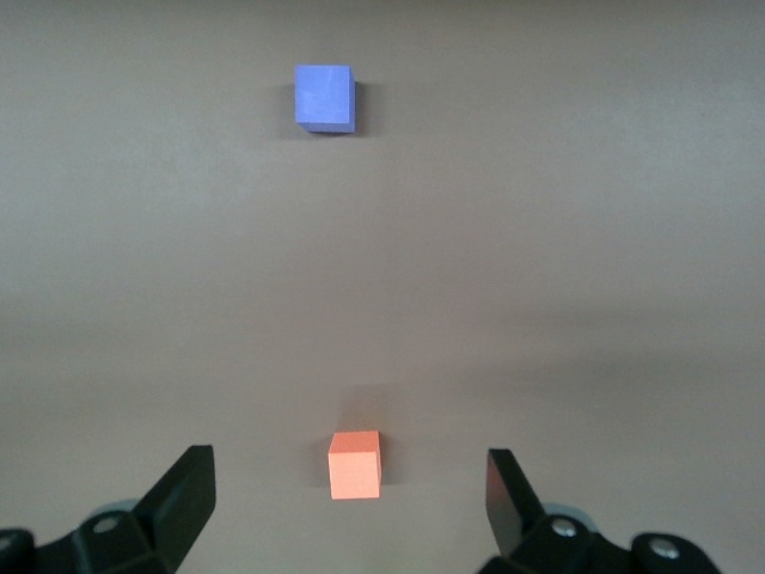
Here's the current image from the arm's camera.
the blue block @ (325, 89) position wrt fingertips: left: 5.0 centimetres; up: 23.4 centimetres; forward: 36.0 centimetres
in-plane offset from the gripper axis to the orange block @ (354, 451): left: 2.5 centimetres; down: 19.2 centimetres
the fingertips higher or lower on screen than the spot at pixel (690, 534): higher
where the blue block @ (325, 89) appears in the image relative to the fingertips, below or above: above
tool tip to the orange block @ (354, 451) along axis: 39.9 centimetres
